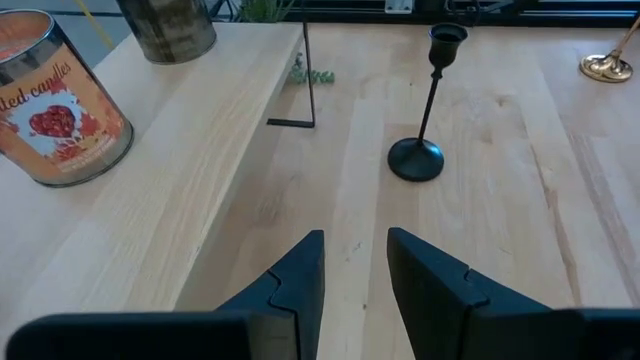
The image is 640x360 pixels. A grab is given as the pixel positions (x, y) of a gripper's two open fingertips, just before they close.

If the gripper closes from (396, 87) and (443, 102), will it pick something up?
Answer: No

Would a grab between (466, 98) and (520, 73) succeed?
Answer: No

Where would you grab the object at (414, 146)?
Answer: [[411, 60], [470, 68]]

